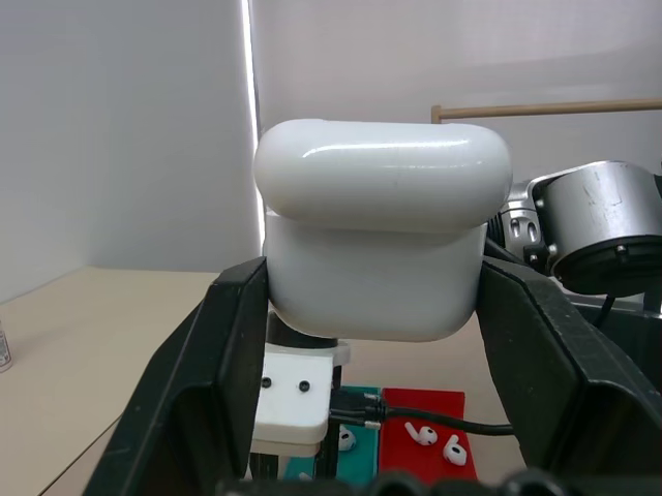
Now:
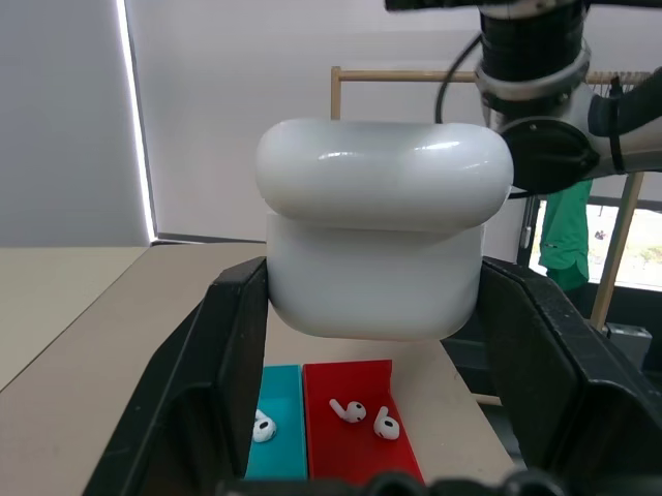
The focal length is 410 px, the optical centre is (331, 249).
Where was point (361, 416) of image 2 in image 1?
[432, 441]
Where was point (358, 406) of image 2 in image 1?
[429, 431]
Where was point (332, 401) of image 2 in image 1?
[407, 424]
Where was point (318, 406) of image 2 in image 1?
[393, 427]
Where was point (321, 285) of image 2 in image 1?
moved
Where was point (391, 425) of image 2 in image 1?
[458, 451]
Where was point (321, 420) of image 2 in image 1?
[395, 439]
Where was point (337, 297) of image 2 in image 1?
moved
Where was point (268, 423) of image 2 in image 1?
[348, 435]
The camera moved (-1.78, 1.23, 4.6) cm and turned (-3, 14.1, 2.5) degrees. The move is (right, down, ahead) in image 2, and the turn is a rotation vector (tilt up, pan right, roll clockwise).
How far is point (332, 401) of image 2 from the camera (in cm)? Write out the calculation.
In image 1: (407, 424)
Lens distortion: small
Without the rotation = (407, 424) rotated by (3, -14.1, -2.5) degrees = (312, 395)
Parallax in x = 312 − 332 = -20 px
Pixels from centre = 312 − 331 = -19 px
Depth = (focal length × move right − pixels from centre × move ahead) / parallax = (410 × (-1.78) − (-19) × 4.6) / (-20) = (-729.8 − (-87.4)) / (-20) = -642.4 / (-20) = 32.1 cm
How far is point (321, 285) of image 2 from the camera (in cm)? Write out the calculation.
In image 1: it moved, so can't triangulate
Depth by eye ≈ 9.3 cm
